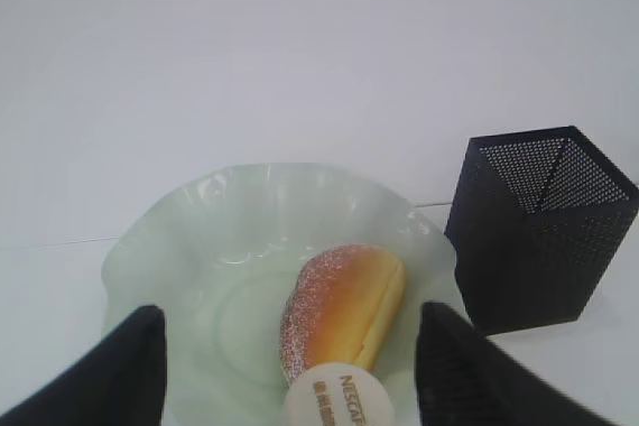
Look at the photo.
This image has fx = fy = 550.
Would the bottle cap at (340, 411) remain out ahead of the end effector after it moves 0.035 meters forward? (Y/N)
N

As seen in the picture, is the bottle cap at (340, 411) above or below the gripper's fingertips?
In the picture, the bottle cap at (340, 411) is below the gripper's fingertips.

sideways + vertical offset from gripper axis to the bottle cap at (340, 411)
The gripper should go 1.4 centimeters right and 3.7 centimeters down.

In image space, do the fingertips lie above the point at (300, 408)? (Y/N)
Y.

